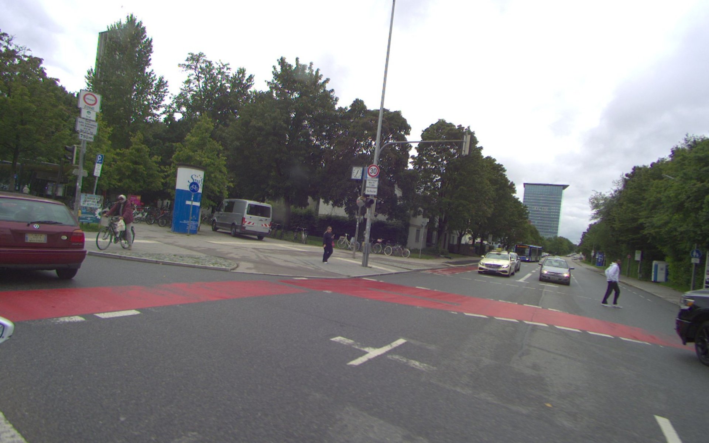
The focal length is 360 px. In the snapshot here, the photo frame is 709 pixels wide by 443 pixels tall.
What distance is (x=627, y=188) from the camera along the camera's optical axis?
4688 centimetres

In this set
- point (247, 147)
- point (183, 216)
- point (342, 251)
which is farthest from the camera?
point (247, 147)

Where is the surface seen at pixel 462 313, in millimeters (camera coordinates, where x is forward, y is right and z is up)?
(8481, 2480, -1836)

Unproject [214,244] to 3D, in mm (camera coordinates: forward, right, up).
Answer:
(17347, -6737, -585)

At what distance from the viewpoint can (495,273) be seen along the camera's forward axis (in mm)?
22249

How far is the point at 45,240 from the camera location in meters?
5.55

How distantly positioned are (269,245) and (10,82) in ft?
70.3

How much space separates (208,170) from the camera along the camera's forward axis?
23.4m

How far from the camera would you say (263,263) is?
13.7 m

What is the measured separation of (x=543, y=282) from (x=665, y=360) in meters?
15.1

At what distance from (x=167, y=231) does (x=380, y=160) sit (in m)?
20.1

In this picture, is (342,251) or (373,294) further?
(342,251)

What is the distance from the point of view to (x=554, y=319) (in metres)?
9.12

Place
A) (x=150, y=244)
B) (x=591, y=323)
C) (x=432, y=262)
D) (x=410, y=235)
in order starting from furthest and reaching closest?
1. (x=410, y=235)
2. (x=432, y=262)
3. (x=150, y=244)
4. (x=591, y=323)

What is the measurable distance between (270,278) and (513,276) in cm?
1783

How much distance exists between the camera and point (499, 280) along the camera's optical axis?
1860 centimetres

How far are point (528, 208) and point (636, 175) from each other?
1253 inches

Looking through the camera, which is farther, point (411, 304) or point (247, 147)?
point (247, 147)

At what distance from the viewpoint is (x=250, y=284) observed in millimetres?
8674

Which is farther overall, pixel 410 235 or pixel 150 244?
pixel 410 235

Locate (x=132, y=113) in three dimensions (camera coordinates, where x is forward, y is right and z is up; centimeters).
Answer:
(4168, -2565, 1298)

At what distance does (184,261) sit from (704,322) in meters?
12.3

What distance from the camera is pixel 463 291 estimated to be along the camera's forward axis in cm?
1282
